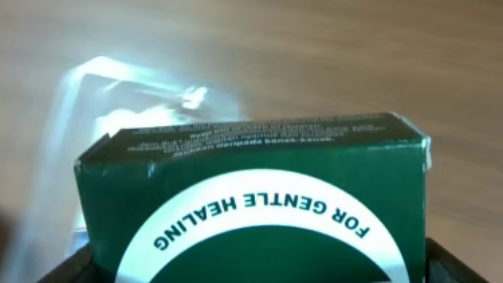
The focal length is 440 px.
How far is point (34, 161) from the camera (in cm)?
41.8
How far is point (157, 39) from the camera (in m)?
0.415
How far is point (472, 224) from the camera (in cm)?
32.4
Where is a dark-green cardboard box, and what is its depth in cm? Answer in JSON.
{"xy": [256, 216], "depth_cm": 7.7}
